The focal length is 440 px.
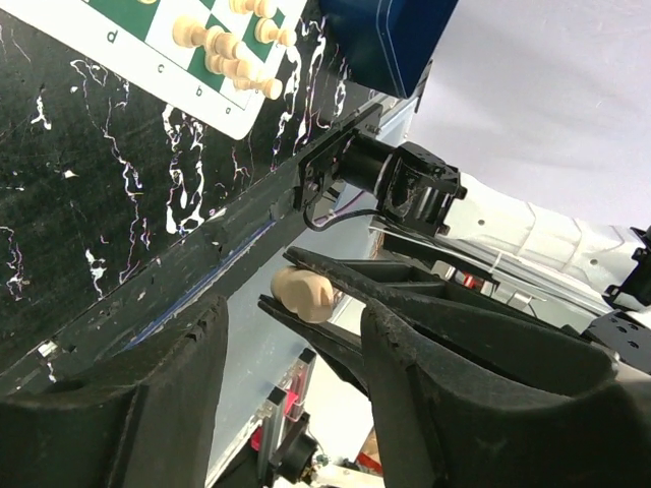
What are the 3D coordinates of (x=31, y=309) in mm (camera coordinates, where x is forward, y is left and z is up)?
(232, 163, -36)

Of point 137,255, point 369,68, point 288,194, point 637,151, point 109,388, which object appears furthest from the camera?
point 637,151

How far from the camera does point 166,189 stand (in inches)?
11.42

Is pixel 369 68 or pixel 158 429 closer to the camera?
pixel 158 429

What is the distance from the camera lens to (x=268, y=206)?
44.3 centimetres

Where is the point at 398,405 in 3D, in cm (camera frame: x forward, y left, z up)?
(8.7, -1.4, -3.2)

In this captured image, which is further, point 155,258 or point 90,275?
point 155,258

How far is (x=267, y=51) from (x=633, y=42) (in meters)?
0.520

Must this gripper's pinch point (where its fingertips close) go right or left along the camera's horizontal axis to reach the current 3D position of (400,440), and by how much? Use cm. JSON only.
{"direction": "right", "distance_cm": 2.6}

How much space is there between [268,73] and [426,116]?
1.666ft

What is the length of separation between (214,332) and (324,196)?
1.518 ft

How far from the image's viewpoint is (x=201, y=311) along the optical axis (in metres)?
0.118

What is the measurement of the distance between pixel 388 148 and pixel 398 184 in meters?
0.051

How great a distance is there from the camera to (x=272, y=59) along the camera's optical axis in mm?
330

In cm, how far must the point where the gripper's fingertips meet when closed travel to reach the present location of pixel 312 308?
1.5

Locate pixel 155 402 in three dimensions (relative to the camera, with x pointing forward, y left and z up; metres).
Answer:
(0.069, 0.028, -0.026)

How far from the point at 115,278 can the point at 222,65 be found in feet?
0.501

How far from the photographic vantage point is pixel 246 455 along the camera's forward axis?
0.928m

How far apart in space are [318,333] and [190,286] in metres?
0.236

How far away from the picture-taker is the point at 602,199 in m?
0.709

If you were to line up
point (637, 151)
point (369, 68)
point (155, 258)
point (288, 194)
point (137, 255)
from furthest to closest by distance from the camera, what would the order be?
1. point (637, 151)
2. point (288, 194)
3. point (369, 68)
4. point (155, 258)
5. point (137, 255)

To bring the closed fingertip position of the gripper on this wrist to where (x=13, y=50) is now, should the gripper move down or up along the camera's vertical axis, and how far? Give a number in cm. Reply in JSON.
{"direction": "up", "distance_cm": 9.7}

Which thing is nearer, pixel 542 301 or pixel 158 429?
pixel 158 429

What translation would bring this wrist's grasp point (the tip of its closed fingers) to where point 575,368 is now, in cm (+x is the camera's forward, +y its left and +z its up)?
(1.0, -10.0, -2.5)

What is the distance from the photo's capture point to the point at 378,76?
0.451m

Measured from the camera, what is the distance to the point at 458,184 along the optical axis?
1.550 ft

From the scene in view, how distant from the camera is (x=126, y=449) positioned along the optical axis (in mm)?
58
